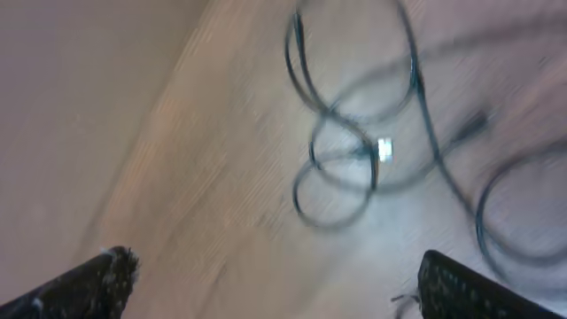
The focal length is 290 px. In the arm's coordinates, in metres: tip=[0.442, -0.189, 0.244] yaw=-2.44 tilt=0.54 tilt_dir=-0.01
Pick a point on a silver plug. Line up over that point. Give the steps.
Silver plug: at (383, 150)
Going straight down, the gripper lands at: (374, 171)
Gap right in the image ≈ 0.008 m
Gap up in the image ≈ 0.025 m
Image right, in the arm's axes = (cos(yaw), sin(yaw)) = (cos(-2.44), sin(-2.44)) = (-0.764, -0.645)
Image up, in the arm's axes = (-sin(yaw), cos(yaw)) = (0.645, -0.764)
Move = gap right · image right + gap up · image up = 0.008 · (-0.764, -0.645) + 0.025 · (0.645, -0.764) = (0.010, -0.024) m
New position = tip + move = (0.442, -0.189) + (0.010, -0.024) = (0.452, -0.213) m
Distance to move = √(0.010² + (-0.024)²) = 0.026 m
Lined up before moving (within 0.02 m)? 0.026 ≥ 0.02, so no
